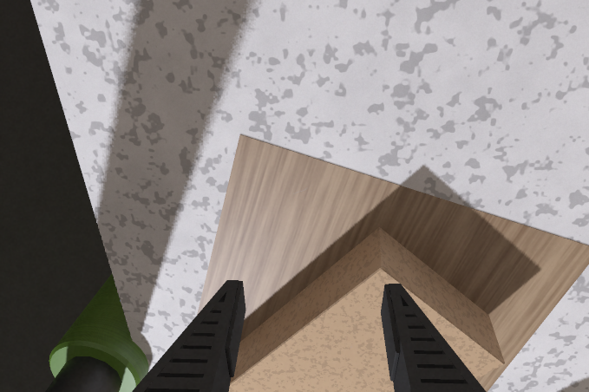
> how far forward must the claw go to be level with the box at pixel (349,326)
A. 0.048 m
B. 0.102 m
B
> what sideways move puts the gripper in line with the box at pixel (349,326)?
A. right: 0.024 m
B. left: 0.024 m
A
